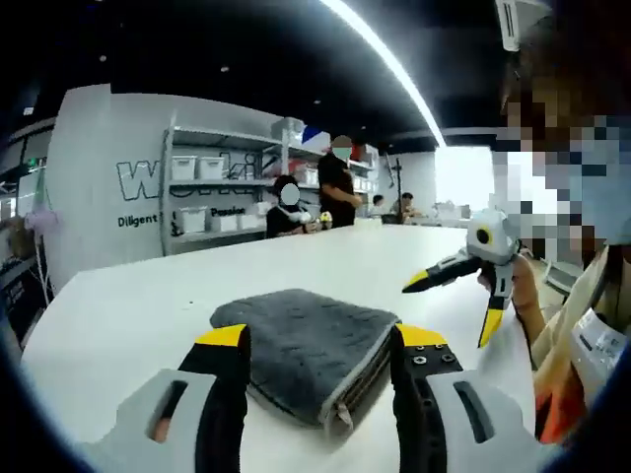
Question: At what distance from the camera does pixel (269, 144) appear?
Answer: 2.56 metres

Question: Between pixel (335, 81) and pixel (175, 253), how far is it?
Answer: 3.15 metres

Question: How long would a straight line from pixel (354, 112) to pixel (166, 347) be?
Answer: 4.23 metres

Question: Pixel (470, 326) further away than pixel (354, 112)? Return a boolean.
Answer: false

